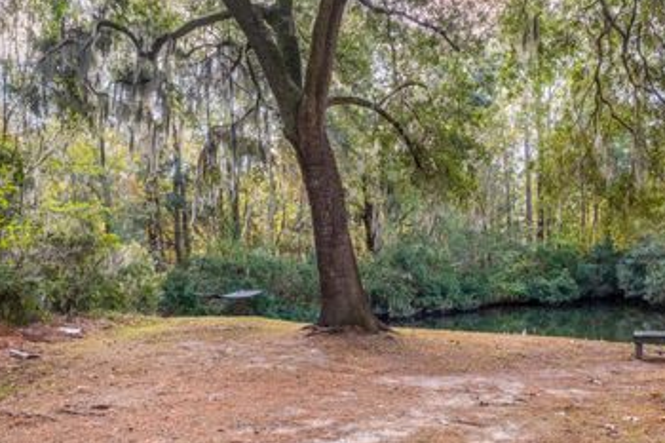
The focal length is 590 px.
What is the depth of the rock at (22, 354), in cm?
590.2
